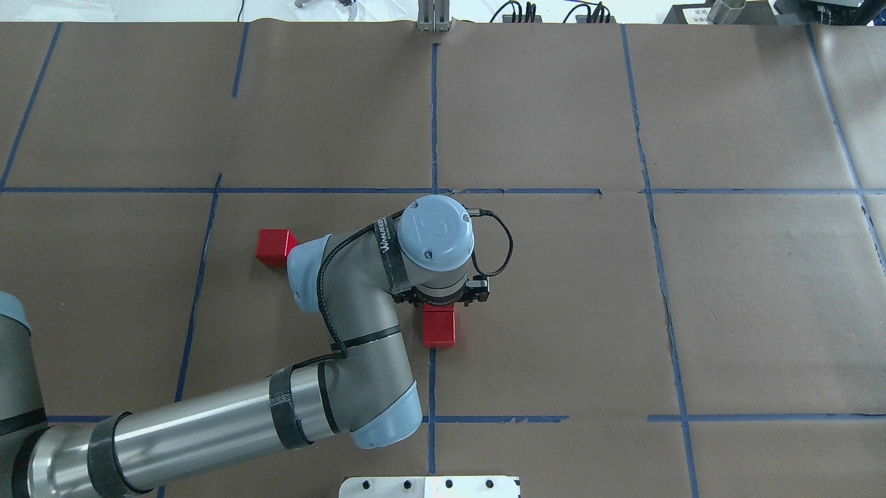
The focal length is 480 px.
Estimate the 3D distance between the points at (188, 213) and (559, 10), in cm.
96.5
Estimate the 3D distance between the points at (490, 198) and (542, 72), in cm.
30.8
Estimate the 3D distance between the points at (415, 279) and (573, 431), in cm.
42.2
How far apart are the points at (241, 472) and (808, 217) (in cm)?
106.3
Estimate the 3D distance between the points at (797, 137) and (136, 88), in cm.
131.1
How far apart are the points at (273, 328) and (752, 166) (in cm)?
92.7
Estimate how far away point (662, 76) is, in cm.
99.0
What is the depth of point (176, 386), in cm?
76.8
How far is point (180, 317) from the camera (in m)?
0.81
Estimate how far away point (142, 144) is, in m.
0.93
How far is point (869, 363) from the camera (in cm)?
79.2
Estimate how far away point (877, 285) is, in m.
0.84
